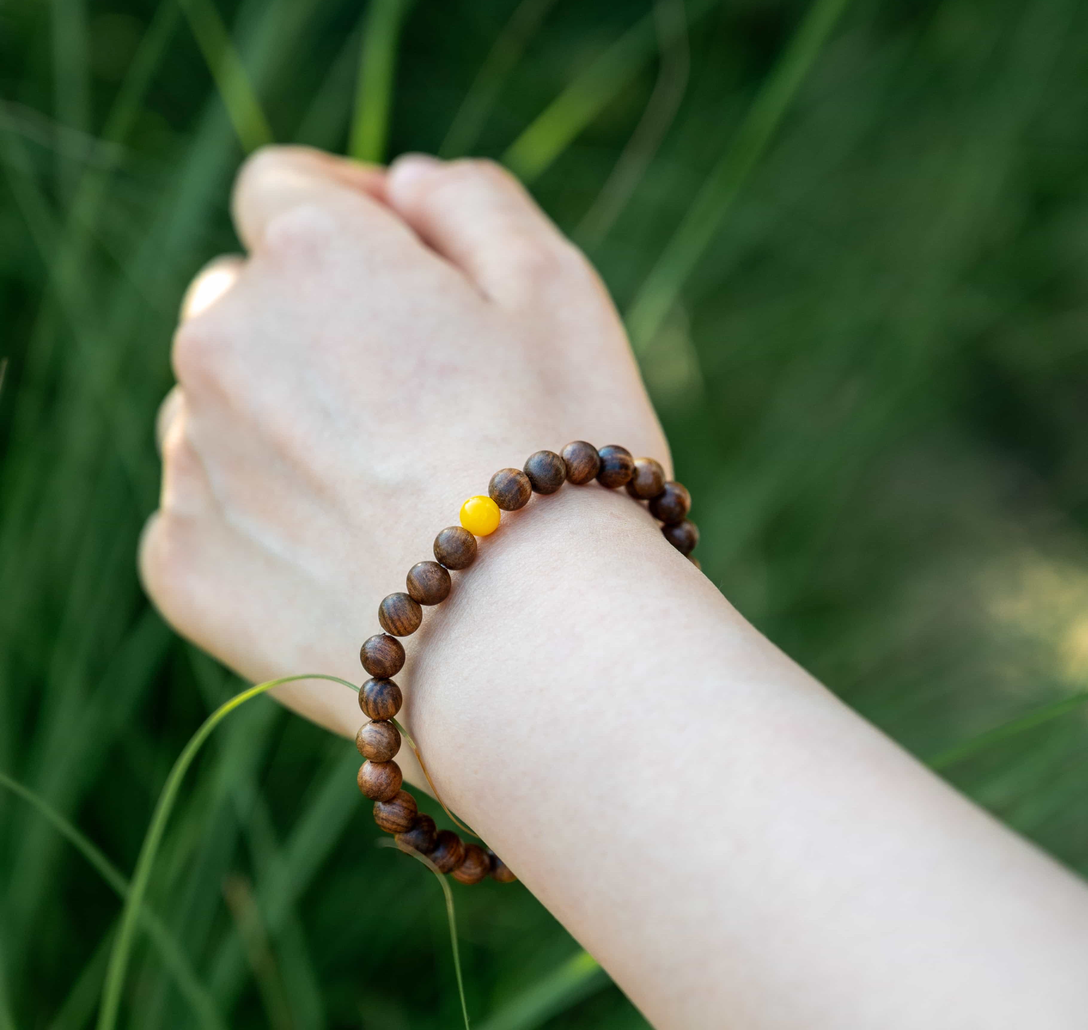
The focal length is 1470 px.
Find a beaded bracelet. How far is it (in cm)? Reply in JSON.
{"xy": [436, 591], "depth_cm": 23.5}
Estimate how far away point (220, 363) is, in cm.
27.9
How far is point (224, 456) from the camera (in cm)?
28.0
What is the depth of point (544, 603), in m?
0.23
